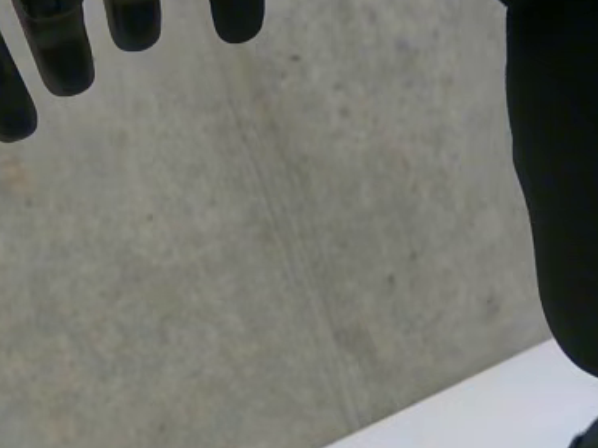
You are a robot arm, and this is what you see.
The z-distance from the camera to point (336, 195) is 72.6 cm.
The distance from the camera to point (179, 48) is 67.2 cm.
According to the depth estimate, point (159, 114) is 66.5 cm from the camera.
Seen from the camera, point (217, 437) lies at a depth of 68.2 cm.
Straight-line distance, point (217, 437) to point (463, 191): 40.8 cm.
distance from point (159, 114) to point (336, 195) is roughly 21.4 cm
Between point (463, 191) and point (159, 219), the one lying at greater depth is point (463, 191).
